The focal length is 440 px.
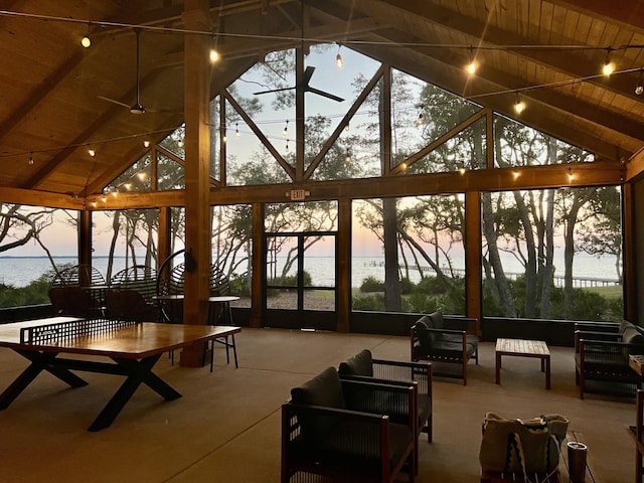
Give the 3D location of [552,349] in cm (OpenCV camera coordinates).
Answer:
(370, 174, 705)

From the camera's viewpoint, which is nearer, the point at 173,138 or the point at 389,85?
the point at 389,85

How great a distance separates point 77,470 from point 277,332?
5.71 metres

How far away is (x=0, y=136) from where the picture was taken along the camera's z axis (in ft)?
27.1

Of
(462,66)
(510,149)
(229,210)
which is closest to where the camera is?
(462,66)

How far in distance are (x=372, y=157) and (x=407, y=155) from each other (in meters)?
0.67

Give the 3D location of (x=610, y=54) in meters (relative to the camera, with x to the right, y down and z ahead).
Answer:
(2.82, -1.83, 4.30)

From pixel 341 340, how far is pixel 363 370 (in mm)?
4491

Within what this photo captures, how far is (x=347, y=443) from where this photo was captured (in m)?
2.58

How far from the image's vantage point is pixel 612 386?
16.6ft

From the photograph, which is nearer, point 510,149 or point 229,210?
point 510,149

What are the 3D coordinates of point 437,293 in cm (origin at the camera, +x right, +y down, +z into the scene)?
(212, 95, 808)

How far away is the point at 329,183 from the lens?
8.82 meters

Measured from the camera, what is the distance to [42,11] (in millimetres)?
6621

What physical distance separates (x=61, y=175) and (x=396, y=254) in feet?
25.9

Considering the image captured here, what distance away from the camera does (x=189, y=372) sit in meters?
5.82

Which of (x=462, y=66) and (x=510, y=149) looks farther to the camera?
(x=510, y=149)

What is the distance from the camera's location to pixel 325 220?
29.6ft

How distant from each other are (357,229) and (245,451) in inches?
228

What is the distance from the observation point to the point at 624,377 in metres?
4.62

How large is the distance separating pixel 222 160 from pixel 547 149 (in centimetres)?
649

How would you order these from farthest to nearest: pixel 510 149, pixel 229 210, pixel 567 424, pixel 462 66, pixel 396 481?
pixel 229 210, pixel 510 149, pixel 462 66, pixel 396 481, pixel 567 424

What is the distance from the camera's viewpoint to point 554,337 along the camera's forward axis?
7.32 meters
